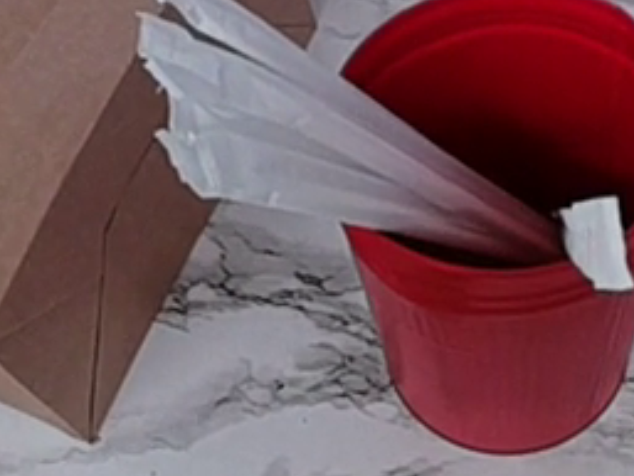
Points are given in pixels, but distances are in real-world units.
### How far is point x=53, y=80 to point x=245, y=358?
147 millimetres

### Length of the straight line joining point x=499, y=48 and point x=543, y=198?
75 millimetres

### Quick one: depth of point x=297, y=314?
383 millimetres

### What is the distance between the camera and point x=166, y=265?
389 millimetres

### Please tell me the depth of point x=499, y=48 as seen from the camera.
267 millimetres

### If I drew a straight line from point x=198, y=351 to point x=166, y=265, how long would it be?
42 millimetres

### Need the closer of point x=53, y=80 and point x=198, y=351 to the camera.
point x=53, y=80

